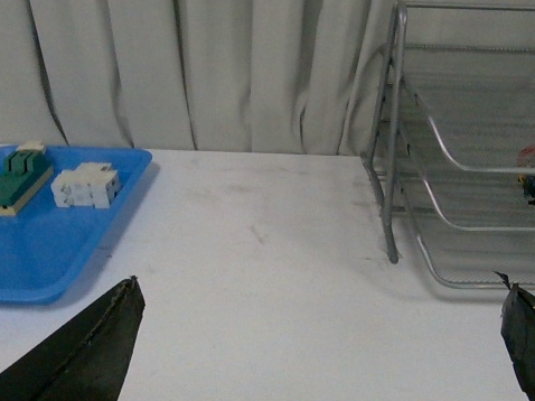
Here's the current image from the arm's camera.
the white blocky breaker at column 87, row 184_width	8.9 cm.
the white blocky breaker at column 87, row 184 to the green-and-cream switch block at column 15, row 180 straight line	11.2 cm.
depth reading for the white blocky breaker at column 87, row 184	59.6 cm.
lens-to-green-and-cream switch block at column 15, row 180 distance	61.5 cm.
